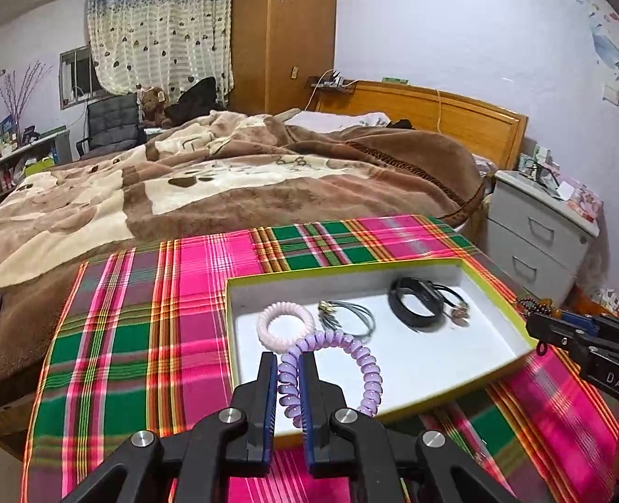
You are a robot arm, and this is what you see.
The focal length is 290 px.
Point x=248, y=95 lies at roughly 196.7 cm from the camera.
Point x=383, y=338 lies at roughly 24.3 cm from the camera.
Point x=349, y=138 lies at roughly 112.1 cm from the camera.
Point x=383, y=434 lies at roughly 6.2 cm from the camera.
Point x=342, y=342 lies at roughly 13.8 cm from the camera.
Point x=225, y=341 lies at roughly 22.8 cm from the camera.
